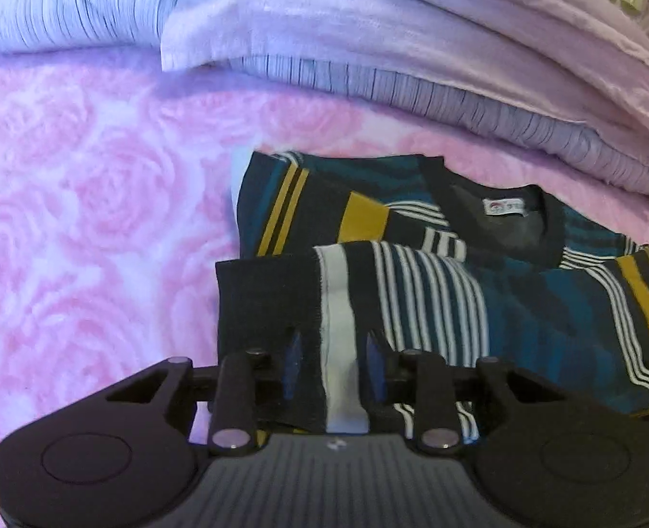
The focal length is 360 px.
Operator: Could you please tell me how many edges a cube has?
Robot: Twelve edges
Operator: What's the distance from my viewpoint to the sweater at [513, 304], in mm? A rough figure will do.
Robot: 205
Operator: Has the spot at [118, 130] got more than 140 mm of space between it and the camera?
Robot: Yes
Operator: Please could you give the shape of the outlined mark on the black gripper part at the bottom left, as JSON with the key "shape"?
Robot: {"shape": "oval"}
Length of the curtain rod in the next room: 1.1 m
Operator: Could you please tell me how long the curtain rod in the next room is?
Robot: The curtain rod in the next room is 1.1 m long.
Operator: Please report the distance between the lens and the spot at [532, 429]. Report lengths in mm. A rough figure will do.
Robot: 57
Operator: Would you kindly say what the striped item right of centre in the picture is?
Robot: A folded sweater
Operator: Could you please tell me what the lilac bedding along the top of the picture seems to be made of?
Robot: Fabric
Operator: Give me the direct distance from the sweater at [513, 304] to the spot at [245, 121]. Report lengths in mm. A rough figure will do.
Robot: 277
